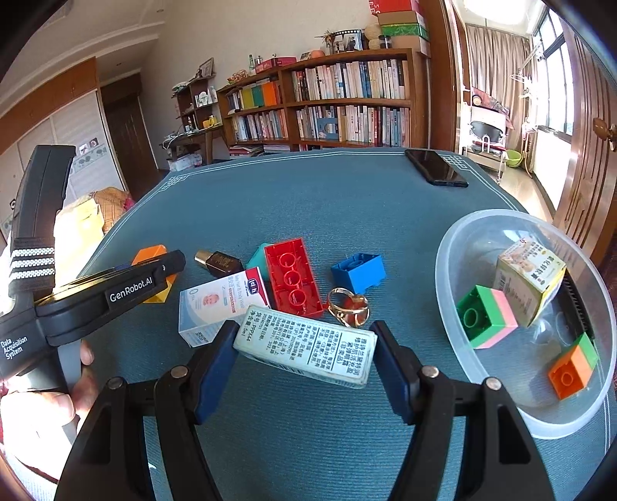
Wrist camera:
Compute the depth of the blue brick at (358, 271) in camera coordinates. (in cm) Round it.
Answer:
roughly 17 cm
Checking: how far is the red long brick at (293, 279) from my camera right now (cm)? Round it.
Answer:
roughly 18 cm
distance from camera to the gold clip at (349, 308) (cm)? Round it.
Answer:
roughly 16 cm
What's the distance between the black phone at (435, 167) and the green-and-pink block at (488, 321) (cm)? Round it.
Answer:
roughly 35 cm
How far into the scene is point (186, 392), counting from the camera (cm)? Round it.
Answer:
roughly 7 cm
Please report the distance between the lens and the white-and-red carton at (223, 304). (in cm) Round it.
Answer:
roughly 17 cm
